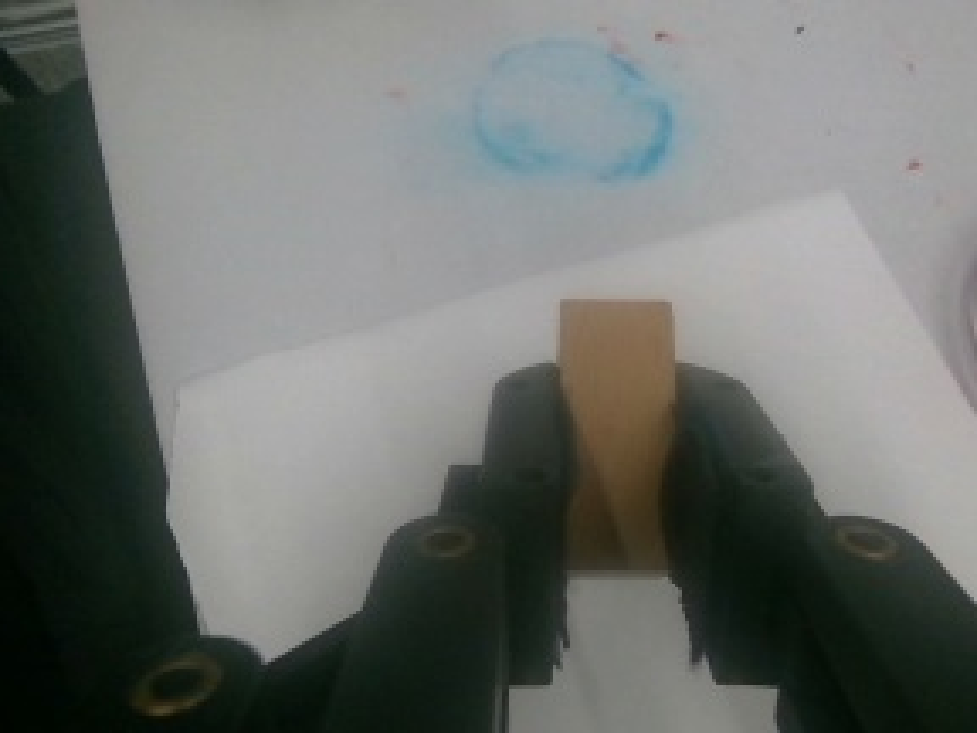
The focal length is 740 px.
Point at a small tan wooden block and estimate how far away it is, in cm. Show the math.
Location: (619, 334)
Edge pixels: (617, 303), (617, 568)
Size in the image = 568 - 303 = 265 px
Physical size ≈ 3.5 cm
Depth = focal length * physical size / size in the image = 740 * 3.5 / 265 = 9.8 cm
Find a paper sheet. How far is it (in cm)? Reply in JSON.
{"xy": [323, 432], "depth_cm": 14.3}
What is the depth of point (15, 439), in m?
0.189
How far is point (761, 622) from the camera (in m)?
0.077
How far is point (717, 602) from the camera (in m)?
0.079
